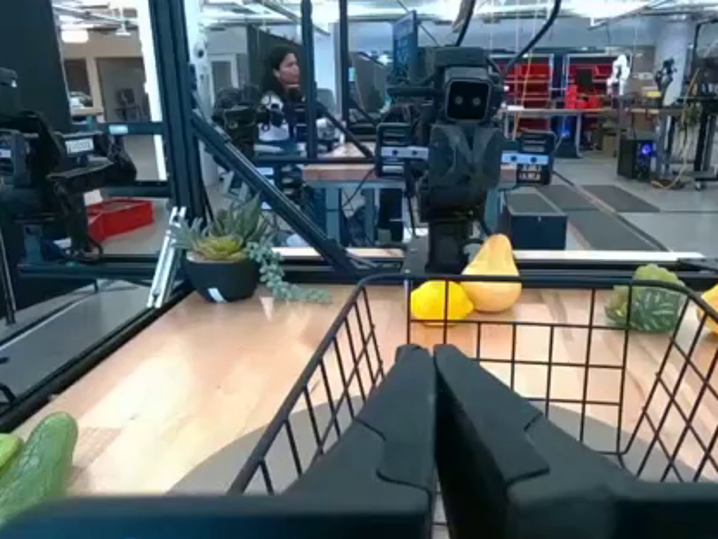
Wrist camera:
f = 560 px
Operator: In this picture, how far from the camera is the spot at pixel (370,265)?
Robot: 83.4 centimetres
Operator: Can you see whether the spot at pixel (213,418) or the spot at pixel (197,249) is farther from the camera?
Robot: The spot at pixel (197,249)
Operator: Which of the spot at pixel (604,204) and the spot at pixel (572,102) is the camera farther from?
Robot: The spot at pixel (572,102)
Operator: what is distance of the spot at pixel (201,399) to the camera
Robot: 47.9 centimetres
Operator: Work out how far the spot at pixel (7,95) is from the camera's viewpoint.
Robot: 72.6 centimetres
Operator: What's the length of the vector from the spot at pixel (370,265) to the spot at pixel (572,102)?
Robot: 526.5 centimetres
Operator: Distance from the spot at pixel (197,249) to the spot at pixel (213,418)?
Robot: 33.5 centimetres
